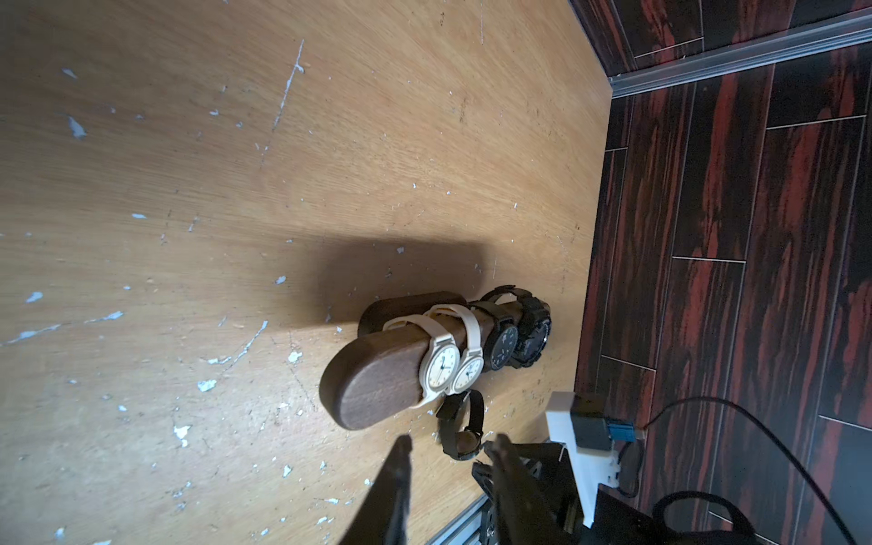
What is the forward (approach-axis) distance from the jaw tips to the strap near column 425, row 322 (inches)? Roughly 4.2 inches.
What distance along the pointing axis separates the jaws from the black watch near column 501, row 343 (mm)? Roughly 143 millimetres.
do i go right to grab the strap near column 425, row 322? no
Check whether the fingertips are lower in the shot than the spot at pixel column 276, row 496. No.
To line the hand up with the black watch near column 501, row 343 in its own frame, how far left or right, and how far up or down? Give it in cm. Go 4.6 centimetres to the right and 7.5 centimetres down.
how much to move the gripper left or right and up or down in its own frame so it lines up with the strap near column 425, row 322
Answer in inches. To line the gripper up with the strap near column 425, row 322 in its own frame, it should move 0.6 inches to the left and 1.2 inches down.
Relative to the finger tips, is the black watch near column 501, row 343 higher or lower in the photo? In the photo, the black watch near column 501, row 343 appears higher than the finger tips.
